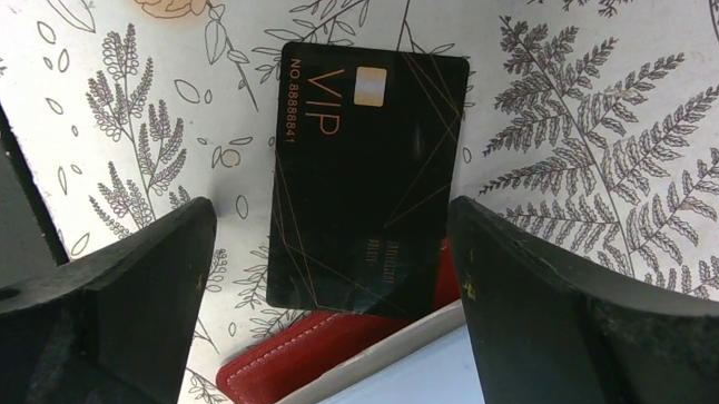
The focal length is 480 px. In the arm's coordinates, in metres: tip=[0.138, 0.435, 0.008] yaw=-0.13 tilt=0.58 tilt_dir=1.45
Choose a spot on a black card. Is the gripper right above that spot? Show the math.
Black card: at (368, 186)
Going straight down, the gripper lands at: (330, 204)
Offset right in the picture ≈ 0.012 m
Offset up in the picture ≈ 0.006 m
Picture right, in the arm's axes = (cos(yaw), sin(yaw)) = (cos(-0.13), sin(-0.13)) = (0.992, -0.130)
Picture up, in the arm's axes = (-sin(yaw), cos(yaw)) = (0.130, 0.992)
Move = offset right × picture right + offset up × picture up = 0.012 × (0.992, -0.130) + 0.006 × (0.130, 0.992) = (0.013, 0.004) m
Goal = tip + move = (0.138, 0.435) + (0.013, 0.004) = (0.151, 0.439) m
Length of the move = √(0.013² + 0.004²) = 0.014 m
Lined up (within 0.02 m)? 0.014 < 0.02, so yes
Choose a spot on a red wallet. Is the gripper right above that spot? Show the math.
Red wallet: at (302, 370)
Going straight down, the gripper lands at: (330, 204)
Offset right in the picture ≈ -0.011 m
Offset up in the picture ≈ -0.063 m
Picture right, in the arm's axes = (cos(yaw), sin(yaw)) = (cos(-0.13), sin(-0.13)) = (0.992, -0.130)
Picture up, in the arm's axes = (-sin(yaw), cos(yaw)) = (0.130, 0.992)
Move = offset right × picture right + offset up × picture up = -0.011 × (0.992, -0.130) + (-0.063) × (0.130, 0.992) = (-0.019, -0.061) m
Goal = tip + move = (0.138, 0.435) + (-0.019, -0.061) = (0.119, 0.374) m
Length of the move = √((-0.019)² + (-0.061)²) = 0.064 m
Lined up (within 0.02 m)? 0.064 ≥ 0.02, so no
